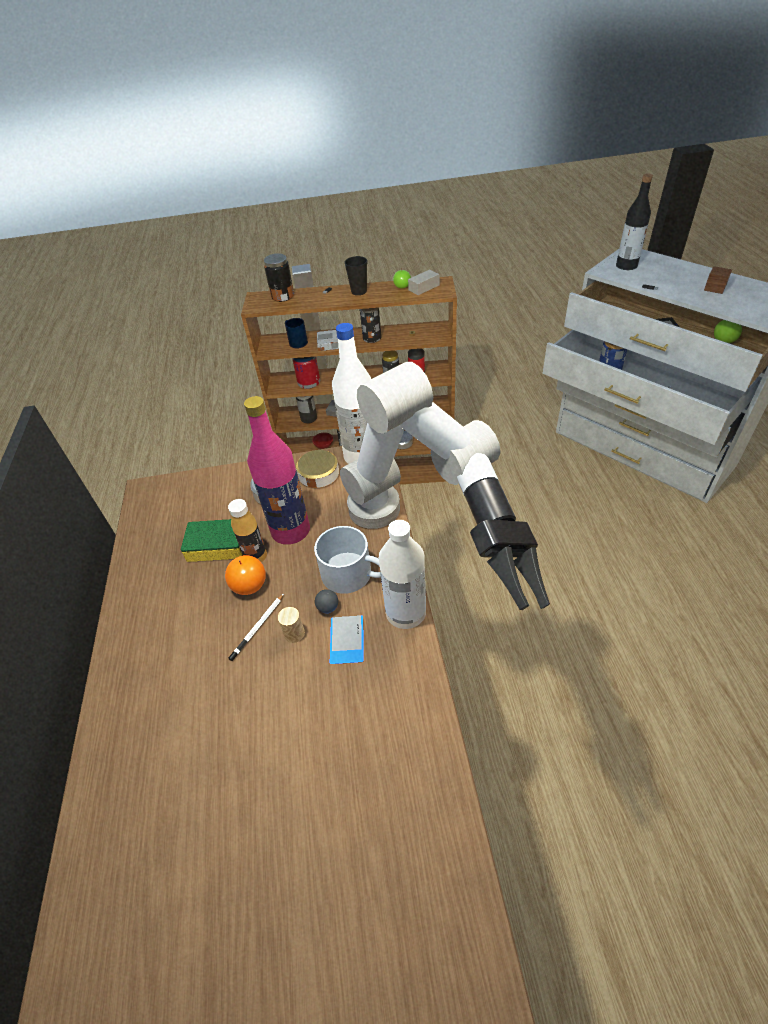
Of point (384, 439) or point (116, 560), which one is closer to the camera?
point (384, 439)

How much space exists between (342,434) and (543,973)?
134.5 centimetres

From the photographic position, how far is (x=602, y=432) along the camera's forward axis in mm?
2486

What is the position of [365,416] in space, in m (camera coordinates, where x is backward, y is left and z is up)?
(-0.875, 0.027, 0.141)

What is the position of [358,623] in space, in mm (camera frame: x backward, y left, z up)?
(-980, 42, -185)

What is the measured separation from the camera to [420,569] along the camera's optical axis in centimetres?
87.2

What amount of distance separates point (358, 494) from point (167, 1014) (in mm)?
741

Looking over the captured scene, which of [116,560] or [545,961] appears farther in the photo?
[545,961]

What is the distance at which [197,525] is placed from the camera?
3.635ft

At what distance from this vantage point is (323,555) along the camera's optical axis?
3.436ft

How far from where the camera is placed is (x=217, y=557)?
1.087m

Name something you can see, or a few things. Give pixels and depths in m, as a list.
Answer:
- can (317, 468): 1.193 m
- cylinder (291, 624): 0.927 m

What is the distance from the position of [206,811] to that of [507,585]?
20.22 inches

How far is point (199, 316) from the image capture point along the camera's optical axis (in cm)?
364.8

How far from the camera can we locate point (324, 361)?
8.679 feet

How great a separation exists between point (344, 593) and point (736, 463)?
208.6 centimetres

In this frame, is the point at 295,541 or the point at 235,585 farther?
the point at 295,541

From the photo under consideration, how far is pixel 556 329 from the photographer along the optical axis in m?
3.263
